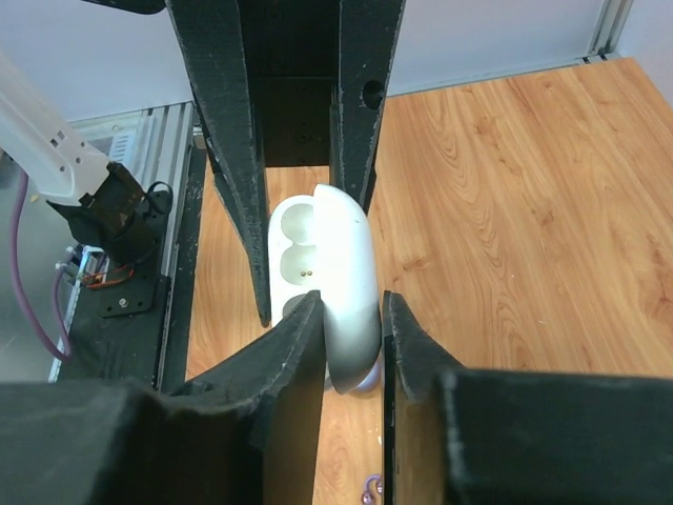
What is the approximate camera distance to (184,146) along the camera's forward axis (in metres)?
0.748

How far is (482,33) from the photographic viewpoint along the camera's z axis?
73.0cm

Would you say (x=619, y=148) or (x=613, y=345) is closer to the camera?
(x=613, y=345)

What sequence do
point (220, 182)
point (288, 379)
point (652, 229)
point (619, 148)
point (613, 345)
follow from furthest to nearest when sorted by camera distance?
point (619, 148)
point (652, 229)
point (613, 345)
point (220, 182)
point (288, 379)

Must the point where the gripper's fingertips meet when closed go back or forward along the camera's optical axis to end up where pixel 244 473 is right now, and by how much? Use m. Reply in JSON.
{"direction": "back", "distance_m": 0.084}

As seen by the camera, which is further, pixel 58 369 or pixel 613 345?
pixel 58 369

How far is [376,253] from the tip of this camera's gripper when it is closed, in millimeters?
432

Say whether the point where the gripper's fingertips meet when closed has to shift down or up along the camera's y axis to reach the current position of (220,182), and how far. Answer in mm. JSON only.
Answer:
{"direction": "up", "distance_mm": 48}

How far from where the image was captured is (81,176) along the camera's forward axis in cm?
49.3

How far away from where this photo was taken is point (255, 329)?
1.796ft

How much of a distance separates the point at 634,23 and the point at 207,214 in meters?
0.732

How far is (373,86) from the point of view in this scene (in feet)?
0.496

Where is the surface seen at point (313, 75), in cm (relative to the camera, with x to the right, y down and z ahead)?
(-0.8, -6.7, 17.0)

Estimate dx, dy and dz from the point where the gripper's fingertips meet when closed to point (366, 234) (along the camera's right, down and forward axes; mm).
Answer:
(5, -23, -10)

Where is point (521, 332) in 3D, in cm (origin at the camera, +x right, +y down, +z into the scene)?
(20.6, 8.9, 48.9)

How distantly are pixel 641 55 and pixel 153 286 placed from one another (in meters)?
0.808

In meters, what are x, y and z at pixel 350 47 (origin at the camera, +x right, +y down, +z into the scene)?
(0.005, -0.065, 0.142)

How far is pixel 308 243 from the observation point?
0.495 feet

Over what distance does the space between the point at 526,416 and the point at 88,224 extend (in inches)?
22.70

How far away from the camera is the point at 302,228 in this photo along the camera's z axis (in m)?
0.152

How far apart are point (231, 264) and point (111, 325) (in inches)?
6.42

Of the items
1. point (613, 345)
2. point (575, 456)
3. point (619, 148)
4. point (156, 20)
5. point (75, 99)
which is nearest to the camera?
point (575, 456)

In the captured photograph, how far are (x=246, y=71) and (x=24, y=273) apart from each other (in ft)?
2.145

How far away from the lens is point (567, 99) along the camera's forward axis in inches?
26.48

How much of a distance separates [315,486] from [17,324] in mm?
446

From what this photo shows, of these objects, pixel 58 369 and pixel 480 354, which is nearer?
pixel 480 354

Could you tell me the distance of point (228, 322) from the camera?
0.559 m
